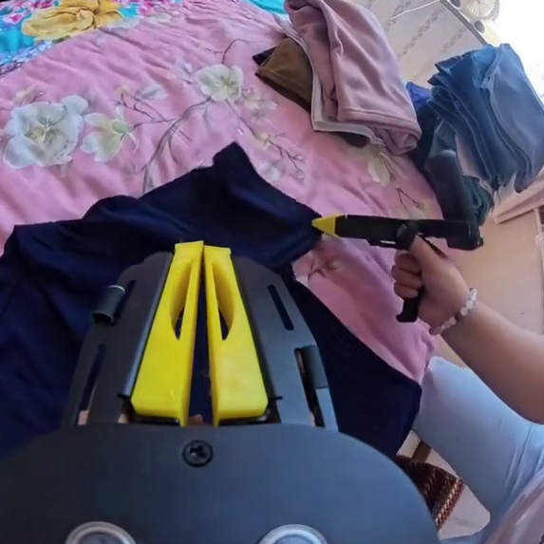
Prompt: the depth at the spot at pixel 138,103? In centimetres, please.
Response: 27.5 cm

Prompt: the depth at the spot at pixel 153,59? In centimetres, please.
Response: 30.7 cm

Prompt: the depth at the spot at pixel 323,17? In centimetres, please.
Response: 34.6 cm

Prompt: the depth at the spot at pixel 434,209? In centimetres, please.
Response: 52.3 cm

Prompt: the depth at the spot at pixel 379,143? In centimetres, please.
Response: 48.3 cm

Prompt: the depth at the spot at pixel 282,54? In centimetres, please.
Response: 38.6 cm

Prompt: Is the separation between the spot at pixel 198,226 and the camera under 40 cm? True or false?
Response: True

